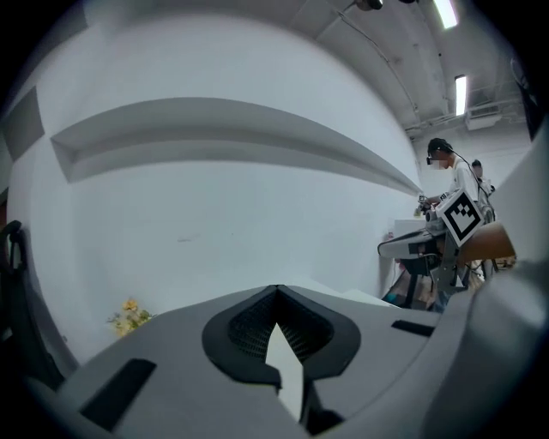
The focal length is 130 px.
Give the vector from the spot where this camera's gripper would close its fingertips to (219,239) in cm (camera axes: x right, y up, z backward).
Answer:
(-21.2, -1.9, -33.9)

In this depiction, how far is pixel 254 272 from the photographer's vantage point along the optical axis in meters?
0.503

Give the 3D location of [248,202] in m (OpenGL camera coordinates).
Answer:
(-0.104, 0.067, -0.496)

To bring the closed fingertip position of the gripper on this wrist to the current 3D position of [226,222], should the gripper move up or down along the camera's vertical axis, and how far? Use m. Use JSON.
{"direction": "up", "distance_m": 0.044}

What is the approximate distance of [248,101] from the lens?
329 millimetres

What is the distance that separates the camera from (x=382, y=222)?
1.016 meters

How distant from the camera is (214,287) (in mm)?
434

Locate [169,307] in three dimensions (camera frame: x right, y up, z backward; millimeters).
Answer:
(-398, -331, -351)

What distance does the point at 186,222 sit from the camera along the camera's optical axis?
40.1 centimetres

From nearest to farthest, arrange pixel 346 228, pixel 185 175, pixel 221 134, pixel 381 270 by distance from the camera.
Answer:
pixel 185 175 → pixel 221 134 → pixel 346 228 → pixel 381 270

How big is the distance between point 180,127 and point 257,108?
0.305m

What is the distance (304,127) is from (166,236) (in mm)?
693

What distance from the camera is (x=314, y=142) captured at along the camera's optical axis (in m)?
0.620

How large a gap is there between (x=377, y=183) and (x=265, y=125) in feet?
3.712

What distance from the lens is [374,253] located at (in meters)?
0.942

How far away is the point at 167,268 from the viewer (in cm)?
36.4

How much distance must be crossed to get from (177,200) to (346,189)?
2.920 ft

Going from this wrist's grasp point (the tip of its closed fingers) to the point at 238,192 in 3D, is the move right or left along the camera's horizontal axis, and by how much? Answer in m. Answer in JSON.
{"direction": "left", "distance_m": 0.146}

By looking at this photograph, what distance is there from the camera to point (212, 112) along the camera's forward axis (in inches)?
13.53

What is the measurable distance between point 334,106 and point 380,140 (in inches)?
23.10

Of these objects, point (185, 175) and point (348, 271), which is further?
point (348, 271)

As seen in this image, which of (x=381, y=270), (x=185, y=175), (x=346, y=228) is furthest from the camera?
(x=381, y=270)

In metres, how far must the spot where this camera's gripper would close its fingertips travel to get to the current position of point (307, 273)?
0.574

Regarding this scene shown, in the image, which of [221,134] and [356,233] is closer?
[221,134]

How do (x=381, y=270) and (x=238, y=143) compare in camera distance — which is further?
(x=381, y=270)

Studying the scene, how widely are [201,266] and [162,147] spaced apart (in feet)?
1.536

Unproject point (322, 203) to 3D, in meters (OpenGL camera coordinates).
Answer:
(0.250, 0.087, -0.661)
